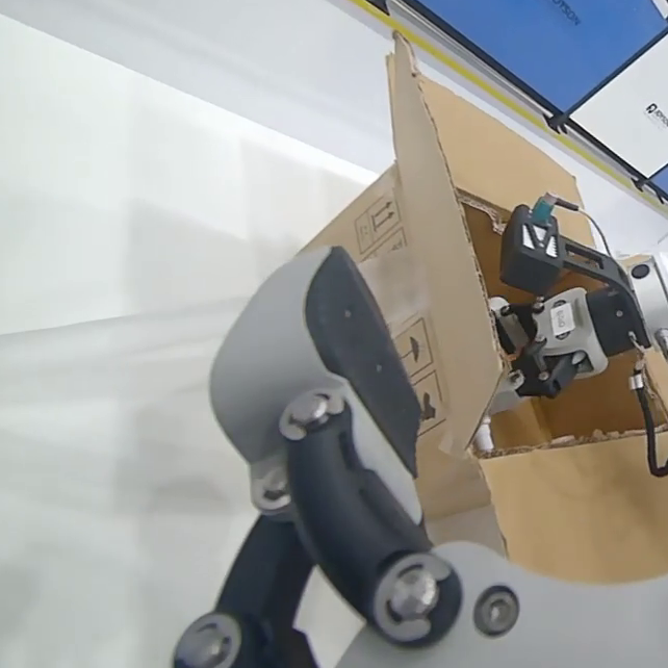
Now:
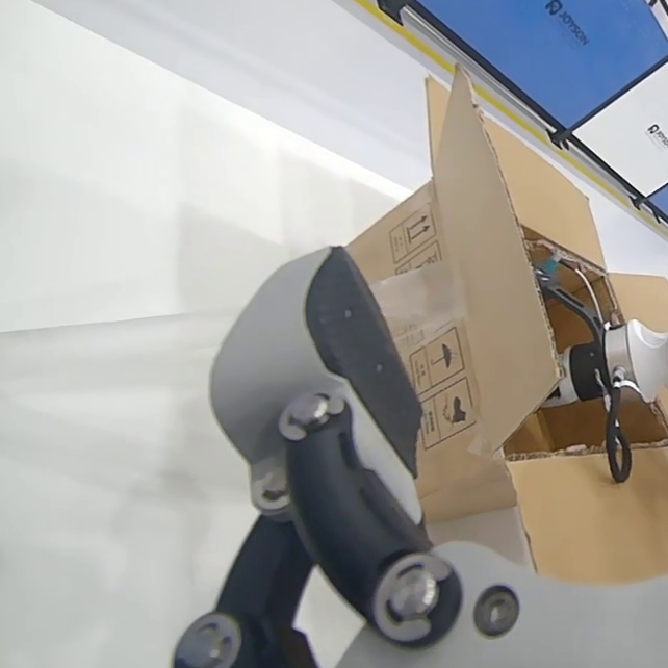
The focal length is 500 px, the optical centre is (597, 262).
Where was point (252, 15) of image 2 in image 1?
[233, 12]
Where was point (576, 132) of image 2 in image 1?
[573, 115]
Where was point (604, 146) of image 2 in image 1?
[602, 128]
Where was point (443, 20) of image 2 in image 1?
[430, 7]
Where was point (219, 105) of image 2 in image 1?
[176, 99]
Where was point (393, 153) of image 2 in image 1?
[386, 146]
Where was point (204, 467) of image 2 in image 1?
[165, 477]
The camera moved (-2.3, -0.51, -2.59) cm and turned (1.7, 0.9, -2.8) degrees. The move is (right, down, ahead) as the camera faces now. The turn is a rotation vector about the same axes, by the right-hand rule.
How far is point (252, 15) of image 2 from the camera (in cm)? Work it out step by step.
In image 1: (233, 12)
Lens distortion: too large to triangulate
Depth by eye: about 156.8 cm
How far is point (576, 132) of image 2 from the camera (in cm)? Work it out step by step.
In image 1: (573, 115)
Lens distortion: small
Corrected for the turn = (573, 115) rotated by (-1.7, -0.9, 2.8) degrees = (572, 130)
Shift in x = 572 - 576 = -4 px, too small to triangulate
Depth by eye: about 348.3 cm
